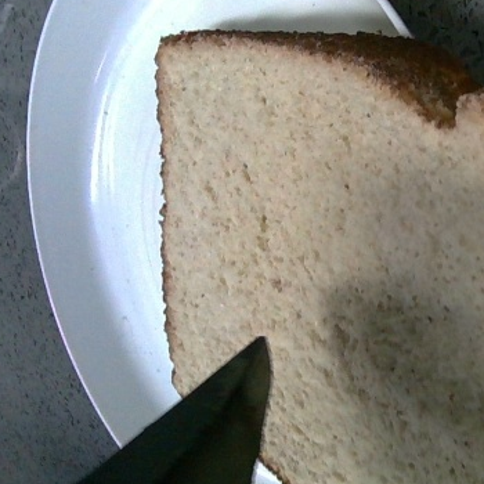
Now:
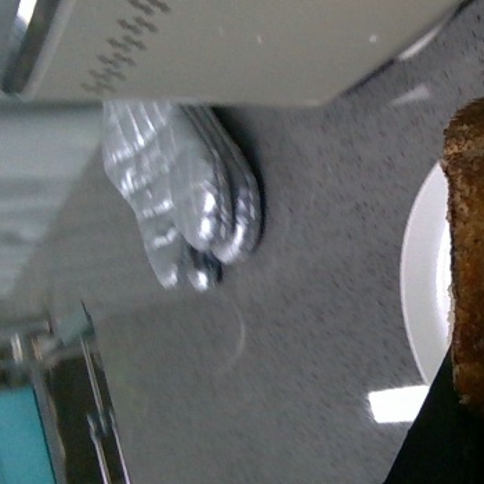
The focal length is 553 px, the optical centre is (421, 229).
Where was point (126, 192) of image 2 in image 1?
out of view
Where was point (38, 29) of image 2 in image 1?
out of view
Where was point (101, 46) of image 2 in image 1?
out of view
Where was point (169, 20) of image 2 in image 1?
out of view
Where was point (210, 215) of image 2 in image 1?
out of view
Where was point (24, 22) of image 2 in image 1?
out of view
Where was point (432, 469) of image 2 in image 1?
on the gripper
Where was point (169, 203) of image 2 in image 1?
out of view
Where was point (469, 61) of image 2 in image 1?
out of view
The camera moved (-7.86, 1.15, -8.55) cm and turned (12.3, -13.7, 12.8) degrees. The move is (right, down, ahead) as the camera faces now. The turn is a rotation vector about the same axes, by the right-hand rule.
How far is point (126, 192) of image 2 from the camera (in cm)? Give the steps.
In image 1: out of view, so can't triangulate
Depth by eye ~ 55.6 cm
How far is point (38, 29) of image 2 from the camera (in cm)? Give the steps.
In image 1: out of view, so can't triangulate
Depth by eye ~ 18.2 cm
